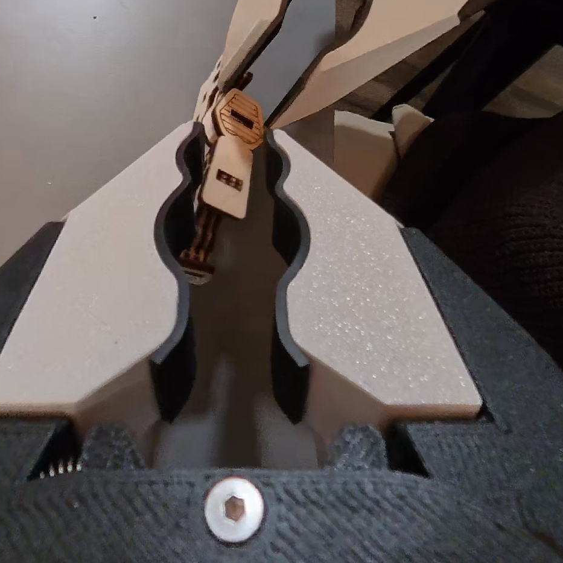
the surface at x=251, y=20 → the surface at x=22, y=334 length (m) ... 0.106
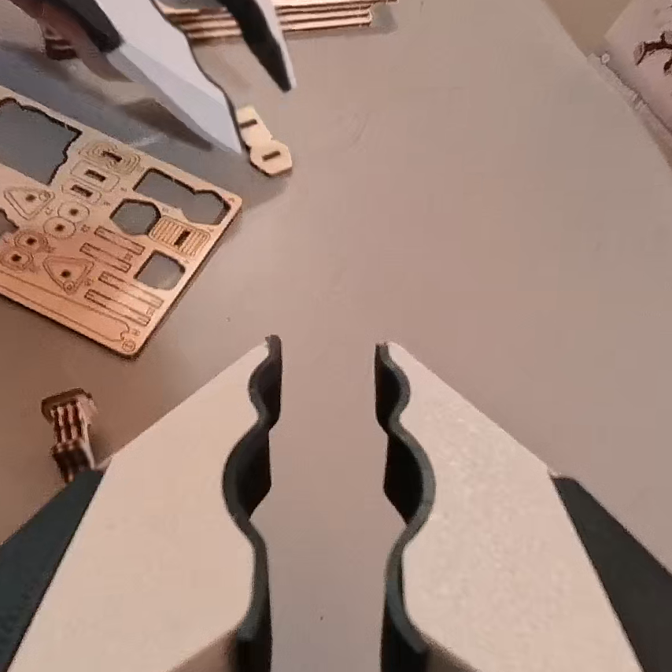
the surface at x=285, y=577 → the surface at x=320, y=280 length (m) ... 0.125
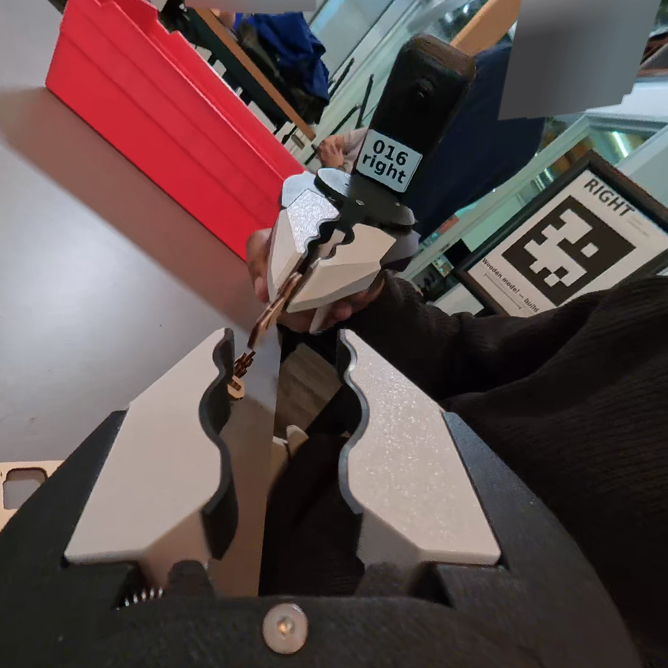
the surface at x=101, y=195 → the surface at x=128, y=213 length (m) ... 0.024
